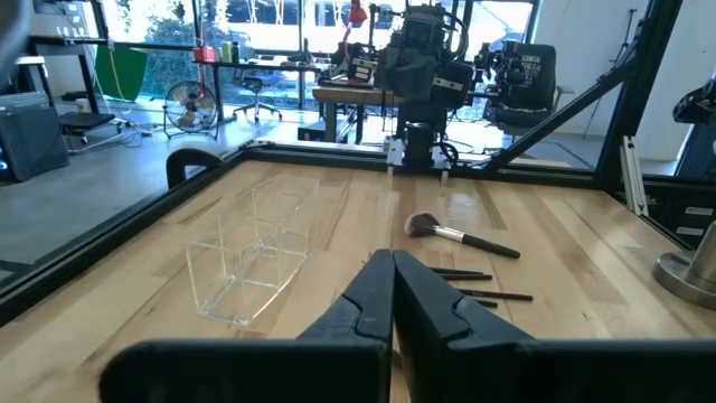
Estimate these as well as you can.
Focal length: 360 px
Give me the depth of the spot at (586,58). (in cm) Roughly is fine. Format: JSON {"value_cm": 368}
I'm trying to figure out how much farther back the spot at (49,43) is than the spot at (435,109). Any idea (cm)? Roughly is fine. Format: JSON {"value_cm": 260}
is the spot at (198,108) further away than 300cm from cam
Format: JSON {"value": true}
